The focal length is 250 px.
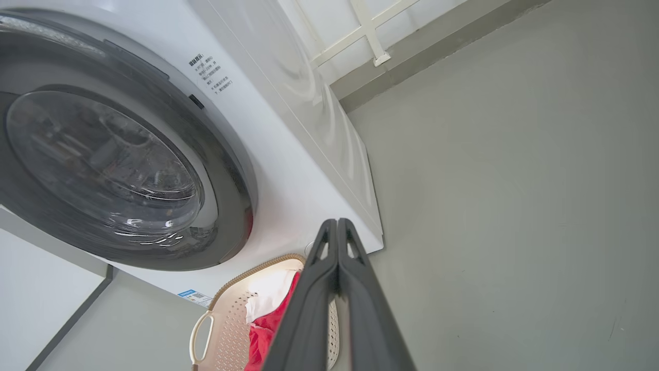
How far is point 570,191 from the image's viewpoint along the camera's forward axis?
0.472 m

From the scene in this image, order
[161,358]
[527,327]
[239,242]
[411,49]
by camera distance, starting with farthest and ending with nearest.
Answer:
[411,49]
[161,358]
[239,242]
[527,327]

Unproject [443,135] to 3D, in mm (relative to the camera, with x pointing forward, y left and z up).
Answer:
(774, -352, 221)

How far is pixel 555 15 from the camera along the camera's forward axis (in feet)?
2.762

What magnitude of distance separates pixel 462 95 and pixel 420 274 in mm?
665

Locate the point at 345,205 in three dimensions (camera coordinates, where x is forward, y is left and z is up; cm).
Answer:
(49.3, -3.2, 0.2)

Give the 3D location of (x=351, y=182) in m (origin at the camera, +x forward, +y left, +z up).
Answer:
(0.564, -0.050, 0.055)

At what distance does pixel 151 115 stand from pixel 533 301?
0.628 metres

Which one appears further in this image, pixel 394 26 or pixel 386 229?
pixel 394 26

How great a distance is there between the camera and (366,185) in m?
0.703

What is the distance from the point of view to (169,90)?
0.303m

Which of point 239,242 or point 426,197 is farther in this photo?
point 426,197

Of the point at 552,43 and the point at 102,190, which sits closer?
the point at 102,190

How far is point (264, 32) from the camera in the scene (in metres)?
0.439

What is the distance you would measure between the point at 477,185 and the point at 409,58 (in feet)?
2.476

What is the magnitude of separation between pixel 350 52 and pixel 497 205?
3.517 ft

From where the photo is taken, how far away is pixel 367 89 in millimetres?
1155

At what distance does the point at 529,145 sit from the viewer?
586mm

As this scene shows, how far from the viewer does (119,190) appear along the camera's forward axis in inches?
20.19

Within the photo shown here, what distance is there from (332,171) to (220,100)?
22.0cm

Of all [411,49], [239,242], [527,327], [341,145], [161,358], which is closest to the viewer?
[527,327]

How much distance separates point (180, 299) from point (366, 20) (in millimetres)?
1414

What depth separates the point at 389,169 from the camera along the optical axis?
31.76 inches
